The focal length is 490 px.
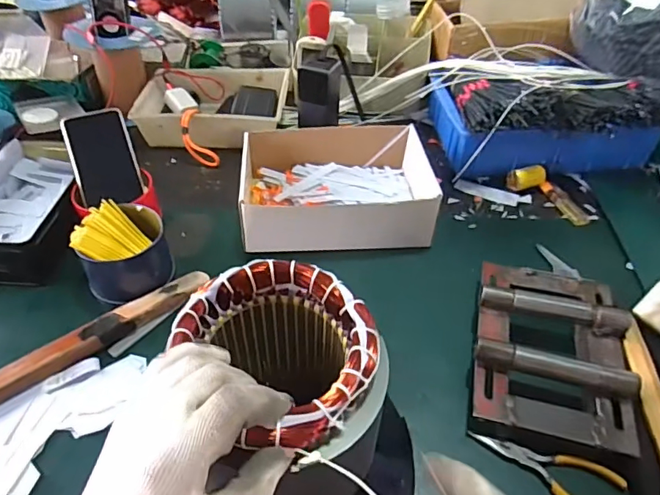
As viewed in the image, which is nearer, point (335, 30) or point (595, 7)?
point (595, 7)

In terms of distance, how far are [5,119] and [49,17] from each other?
24.0 centimetres

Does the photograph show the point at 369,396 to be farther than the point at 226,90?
No

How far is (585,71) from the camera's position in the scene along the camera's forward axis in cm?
74.8

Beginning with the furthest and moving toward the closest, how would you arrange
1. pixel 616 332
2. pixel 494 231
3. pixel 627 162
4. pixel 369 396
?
1. pixel 627 162
2. pixel 494 231
3. pixel 616 332
4. pixel 369 396

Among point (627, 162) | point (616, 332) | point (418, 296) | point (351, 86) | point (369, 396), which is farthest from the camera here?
point (351, 86)

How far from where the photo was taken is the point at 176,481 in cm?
23.1

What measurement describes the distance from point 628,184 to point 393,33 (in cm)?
45.6

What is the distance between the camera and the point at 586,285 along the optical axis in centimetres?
56.4

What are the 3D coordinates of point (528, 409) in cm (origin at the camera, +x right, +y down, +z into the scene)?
(17.5, 14.4, 45.2)

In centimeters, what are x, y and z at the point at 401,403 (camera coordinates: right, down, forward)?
(7.0, 15.5, 49.5)

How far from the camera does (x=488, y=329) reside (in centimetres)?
50.9

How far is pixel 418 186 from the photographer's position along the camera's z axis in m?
0.719

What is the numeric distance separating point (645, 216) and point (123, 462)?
28.39 inches

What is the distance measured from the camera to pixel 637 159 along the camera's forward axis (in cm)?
75.5

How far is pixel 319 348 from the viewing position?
1.268 ft

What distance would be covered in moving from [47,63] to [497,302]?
2.869ft

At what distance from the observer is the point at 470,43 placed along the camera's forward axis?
80.6 centimetres

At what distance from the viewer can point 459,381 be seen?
0.505 meters

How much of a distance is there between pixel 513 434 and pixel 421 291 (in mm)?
196

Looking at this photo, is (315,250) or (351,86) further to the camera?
(351,86)

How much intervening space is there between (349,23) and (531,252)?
1.728 feet

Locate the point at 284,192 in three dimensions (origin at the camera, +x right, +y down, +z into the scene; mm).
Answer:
(-65, -77, 688)
